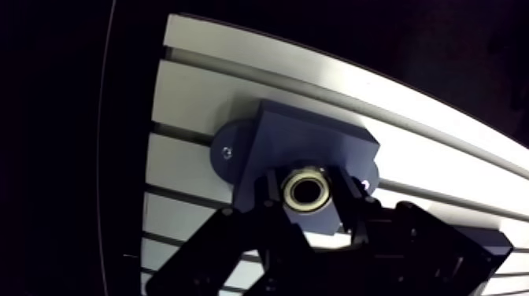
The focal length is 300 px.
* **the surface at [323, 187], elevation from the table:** 35 mm
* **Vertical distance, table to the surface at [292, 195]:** 36 mm
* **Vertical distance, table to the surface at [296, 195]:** 34 mm
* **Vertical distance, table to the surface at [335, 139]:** 24 mm
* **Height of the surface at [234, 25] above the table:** 0 mm
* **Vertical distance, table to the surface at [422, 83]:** 0 mm
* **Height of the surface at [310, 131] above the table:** 24 mm
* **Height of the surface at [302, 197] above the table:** 35 mm
